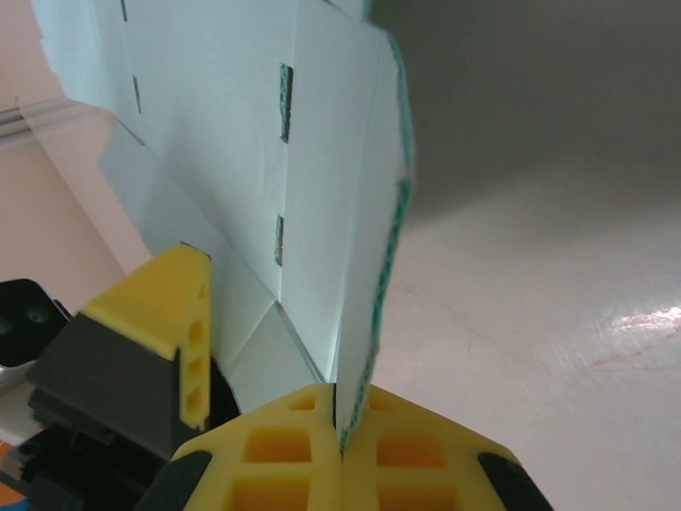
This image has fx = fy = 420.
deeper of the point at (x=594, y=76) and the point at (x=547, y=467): The point at (x=547, y=467).
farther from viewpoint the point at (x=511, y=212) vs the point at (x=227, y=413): The point at (x=227, y=413).
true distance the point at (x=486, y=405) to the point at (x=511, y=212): 0.080 meters.
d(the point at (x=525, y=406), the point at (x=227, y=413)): 0.121 meters.
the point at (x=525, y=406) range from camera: 0.136 meters.
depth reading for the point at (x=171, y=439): 0.130 meters.
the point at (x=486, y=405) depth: 0.151 meters.
